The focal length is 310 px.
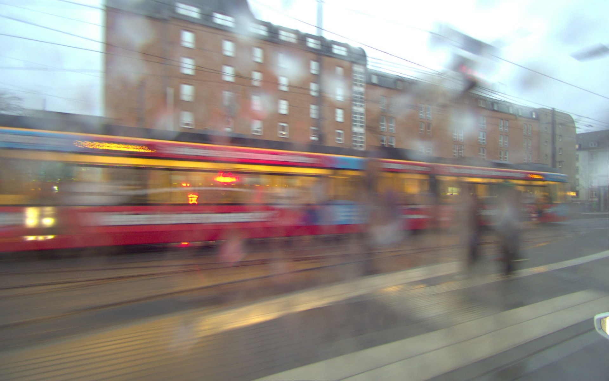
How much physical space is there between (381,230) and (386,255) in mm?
982

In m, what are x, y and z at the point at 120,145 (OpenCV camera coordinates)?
(-4.81, -1.16, 8.06)

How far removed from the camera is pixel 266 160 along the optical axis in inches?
389

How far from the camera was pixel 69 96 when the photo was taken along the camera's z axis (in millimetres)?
7406

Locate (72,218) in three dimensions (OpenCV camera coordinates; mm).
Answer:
(-5628, 583, 7487)

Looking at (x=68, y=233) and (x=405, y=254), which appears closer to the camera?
(x=68, y=233)

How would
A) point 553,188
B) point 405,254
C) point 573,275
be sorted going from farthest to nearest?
point 553,188 → point 405,254 → point 573,275

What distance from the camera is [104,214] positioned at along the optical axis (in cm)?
782

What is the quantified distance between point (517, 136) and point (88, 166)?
71654 millimetres

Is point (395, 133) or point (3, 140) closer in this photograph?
point (3, 140)

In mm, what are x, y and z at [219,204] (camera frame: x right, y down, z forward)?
(-2546, 338, 9162)

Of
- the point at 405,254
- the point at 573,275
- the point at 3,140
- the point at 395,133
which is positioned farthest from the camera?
the point at 395,133

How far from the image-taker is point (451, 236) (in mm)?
4025

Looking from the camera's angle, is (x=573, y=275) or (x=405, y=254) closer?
(x=573, y=275)

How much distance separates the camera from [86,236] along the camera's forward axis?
7636 mm

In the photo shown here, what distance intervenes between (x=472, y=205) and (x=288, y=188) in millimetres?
5854

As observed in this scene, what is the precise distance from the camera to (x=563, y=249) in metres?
8.58

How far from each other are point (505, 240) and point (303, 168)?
250 inches

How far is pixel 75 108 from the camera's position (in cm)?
754

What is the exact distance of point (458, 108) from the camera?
3926 millimetres

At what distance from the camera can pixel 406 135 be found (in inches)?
1879

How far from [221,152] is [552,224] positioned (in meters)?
16.7

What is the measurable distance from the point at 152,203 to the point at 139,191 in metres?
0.42
